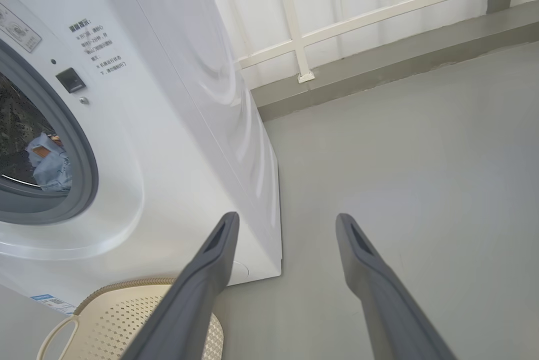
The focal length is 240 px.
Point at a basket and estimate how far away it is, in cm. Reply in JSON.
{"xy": [135, 319], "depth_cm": 48.7}
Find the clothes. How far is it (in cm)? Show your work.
Location: (51, 167)
Edge pixels: (41, 132), (57, 191)
Apparent size = sqrt((57 - 41)^2 + (191 - 132)^2) = 61 px
True size ≈ 9.2 cm
Depth = focal length * true size / apparent size = 240 * 9.2 / 61 = 36.2 cm
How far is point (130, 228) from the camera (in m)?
0.367
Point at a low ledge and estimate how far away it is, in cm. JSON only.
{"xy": [385, 55], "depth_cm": 88.9}
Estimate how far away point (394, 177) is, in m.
0.553
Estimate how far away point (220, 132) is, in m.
0.346
